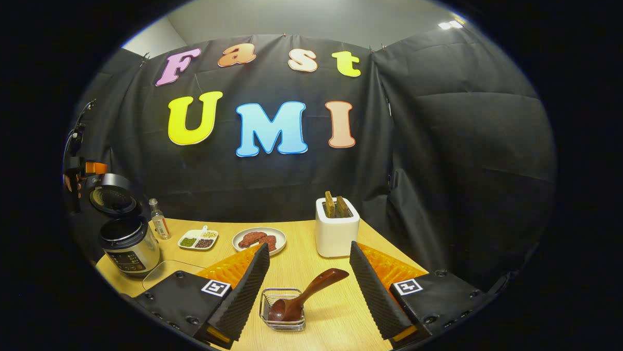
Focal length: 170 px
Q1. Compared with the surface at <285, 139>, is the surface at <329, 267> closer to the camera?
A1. yep

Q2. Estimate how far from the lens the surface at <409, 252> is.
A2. 736 mm

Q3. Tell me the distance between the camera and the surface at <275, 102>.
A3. 797 mm

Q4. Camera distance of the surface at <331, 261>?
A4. 448 mm

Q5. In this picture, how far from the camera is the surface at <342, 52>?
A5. 838 mm

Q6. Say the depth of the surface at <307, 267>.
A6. 423 mm

